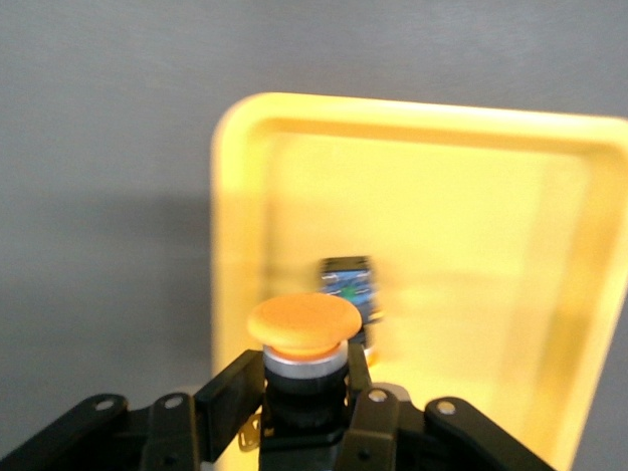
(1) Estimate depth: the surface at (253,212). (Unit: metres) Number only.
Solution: 0.262
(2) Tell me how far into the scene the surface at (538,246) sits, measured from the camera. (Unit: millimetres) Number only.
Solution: 272
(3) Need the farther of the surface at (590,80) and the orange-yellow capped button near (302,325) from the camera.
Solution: surface at (590,80)
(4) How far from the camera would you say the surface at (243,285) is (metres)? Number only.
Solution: 0.266
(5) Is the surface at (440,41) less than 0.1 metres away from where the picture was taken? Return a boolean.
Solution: false
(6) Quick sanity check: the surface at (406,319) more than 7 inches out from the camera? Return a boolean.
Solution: true
